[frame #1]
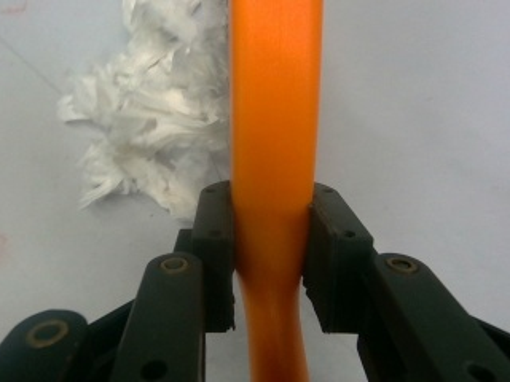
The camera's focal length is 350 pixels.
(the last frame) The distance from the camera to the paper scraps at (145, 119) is 18 centimeters.
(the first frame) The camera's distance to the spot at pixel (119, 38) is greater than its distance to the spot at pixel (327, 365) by 3 centimeters.
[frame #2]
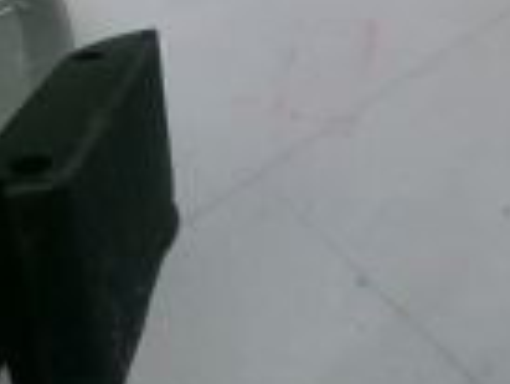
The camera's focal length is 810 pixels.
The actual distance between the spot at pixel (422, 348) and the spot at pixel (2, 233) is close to 12 centimeters.
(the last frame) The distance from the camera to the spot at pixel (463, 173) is 21 centimeters.
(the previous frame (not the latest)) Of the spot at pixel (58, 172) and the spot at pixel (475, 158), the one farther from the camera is the spot at pixel (58, 172).
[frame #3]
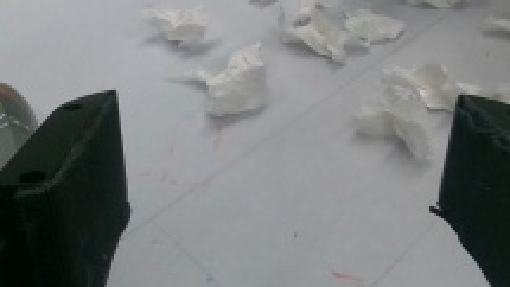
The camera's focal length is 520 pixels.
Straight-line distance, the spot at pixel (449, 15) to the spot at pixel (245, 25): 14 centimeters.
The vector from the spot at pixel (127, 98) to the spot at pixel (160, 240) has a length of 10 centimeters.
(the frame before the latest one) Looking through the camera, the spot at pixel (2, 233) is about 8 centimeters away.
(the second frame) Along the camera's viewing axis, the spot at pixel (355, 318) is 19 centimeters out.
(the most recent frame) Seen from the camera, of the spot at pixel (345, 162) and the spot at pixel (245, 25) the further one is the spot at pixel (245, 25).
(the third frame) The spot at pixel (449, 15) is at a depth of 36 centimeters.
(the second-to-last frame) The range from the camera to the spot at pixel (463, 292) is 19 centimeters.
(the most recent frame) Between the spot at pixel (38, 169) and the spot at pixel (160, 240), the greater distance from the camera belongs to the spot at pixel (160, 240).
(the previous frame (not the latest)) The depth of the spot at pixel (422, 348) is 18 centimeters.
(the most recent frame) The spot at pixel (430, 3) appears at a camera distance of 37 centimeters.
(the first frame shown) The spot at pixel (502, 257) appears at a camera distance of 15 centimeters.
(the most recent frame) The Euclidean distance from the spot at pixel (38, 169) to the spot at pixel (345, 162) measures 20 centimeters.
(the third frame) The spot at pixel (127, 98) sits 29 centimeters from the camera.
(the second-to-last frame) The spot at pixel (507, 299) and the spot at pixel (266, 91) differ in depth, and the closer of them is the spot at pixel (507, 299).
